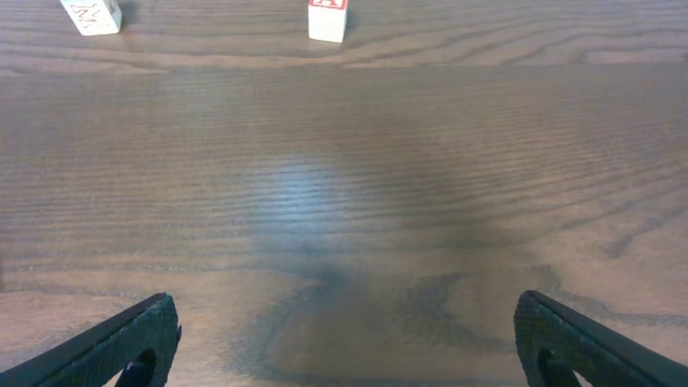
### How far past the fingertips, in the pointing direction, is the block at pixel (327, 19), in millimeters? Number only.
251

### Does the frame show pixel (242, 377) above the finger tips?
no

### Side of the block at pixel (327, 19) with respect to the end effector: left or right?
left

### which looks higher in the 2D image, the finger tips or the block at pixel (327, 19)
the block at pixel (327, 19)

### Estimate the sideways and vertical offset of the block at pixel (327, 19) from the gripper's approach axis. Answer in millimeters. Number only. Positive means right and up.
(-13, 81)

